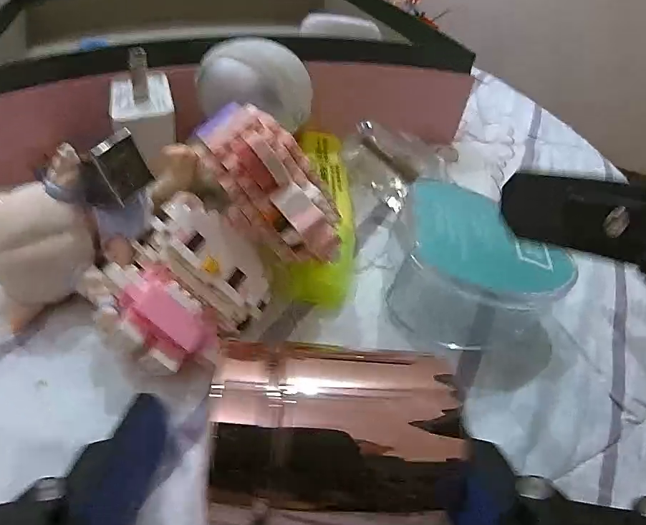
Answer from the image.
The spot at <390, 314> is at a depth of 15 centimetres.
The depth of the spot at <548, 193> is 10 centimetres.
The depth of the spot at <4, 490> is 8 centimetres.
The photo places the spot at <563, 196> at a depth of 9 centimetres.
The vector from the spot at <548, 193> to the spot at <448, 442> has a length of 6 centimetres.
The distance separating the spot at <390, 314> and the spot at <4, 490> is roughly 13 centimetres.
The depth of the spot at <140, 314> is 11 centimetres.
